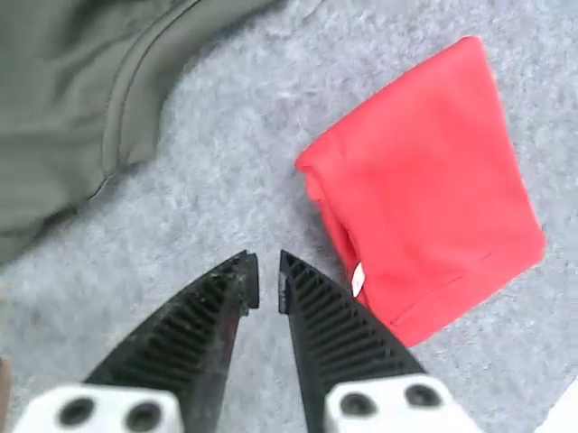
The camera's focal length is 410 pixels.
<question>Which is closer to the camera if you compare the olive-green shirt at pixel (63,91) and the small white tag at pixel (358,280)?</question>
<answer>the olive-green shirt</answer>
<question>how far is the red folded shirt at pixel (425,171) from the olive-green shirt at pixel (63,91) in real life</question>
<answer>20.1 centimetres</answer>
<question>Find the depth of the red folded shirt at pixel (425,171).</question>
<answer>25.3 centimetres</answer>
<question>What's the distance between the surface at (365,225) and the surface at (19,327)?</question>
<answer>18.6 centimetres</answer>
